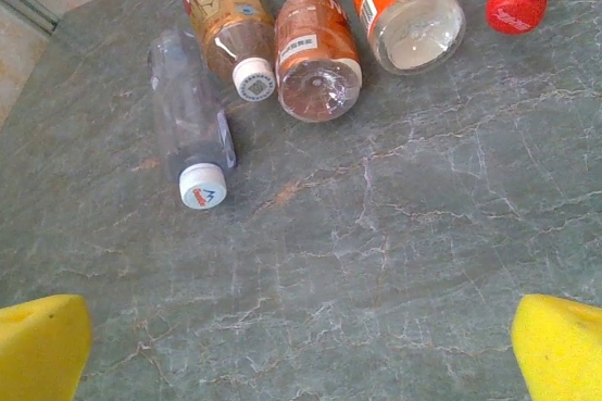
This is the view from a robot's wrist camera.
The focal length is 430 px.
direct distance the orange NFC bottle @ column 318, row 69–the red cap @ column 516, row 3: 11.4 cm
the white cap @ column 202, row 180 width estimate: 3.2 cm
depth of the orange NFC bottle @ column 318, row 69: 26.3 cm
